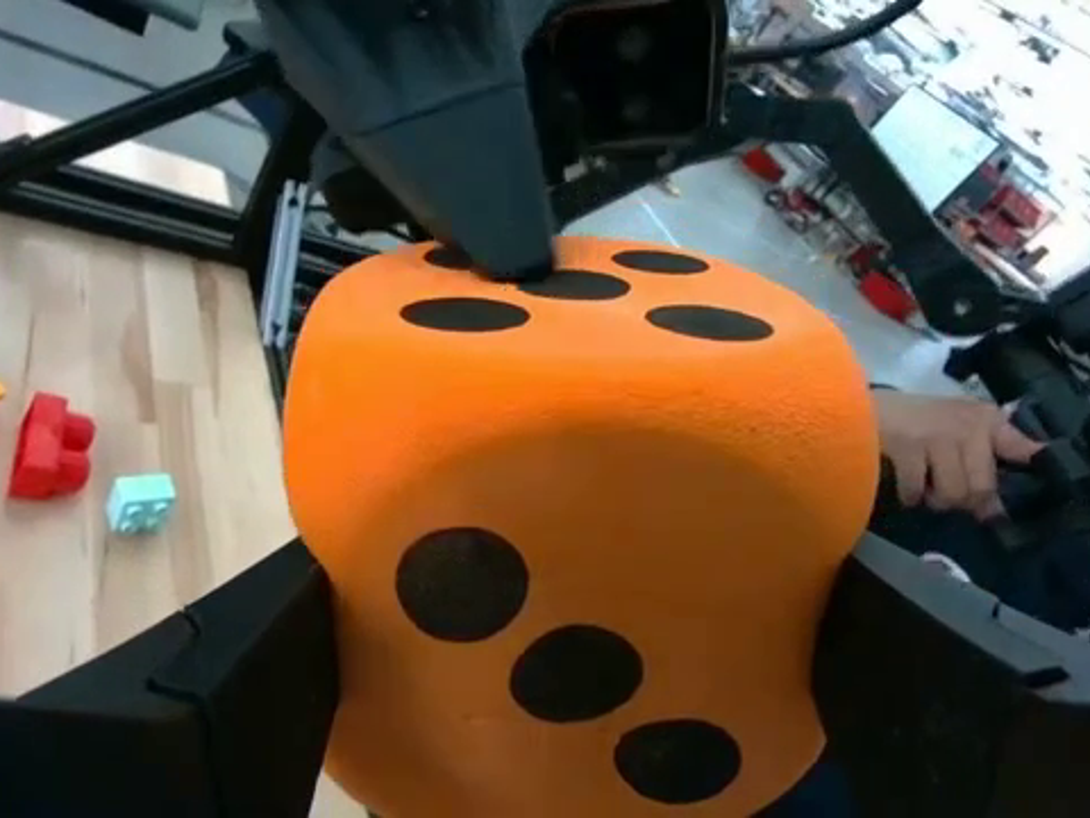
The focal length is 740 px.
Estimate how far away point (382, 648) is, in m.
0.088
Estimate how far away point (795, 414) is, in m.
0.079
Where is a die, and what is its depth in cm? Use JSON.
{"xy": [582, 501], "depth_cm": 7.9}
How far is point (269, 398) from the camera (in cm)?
61.6
